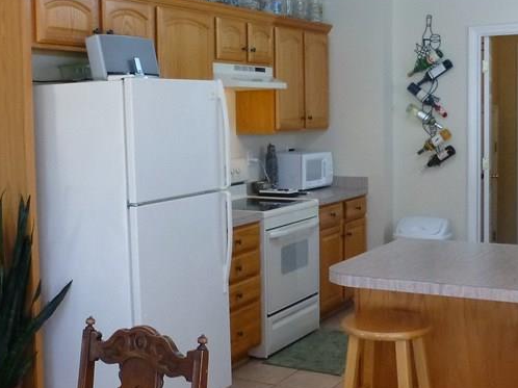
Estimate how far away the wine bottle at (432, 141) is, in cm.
543.6
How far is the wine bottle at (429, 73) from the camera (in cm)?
545.7
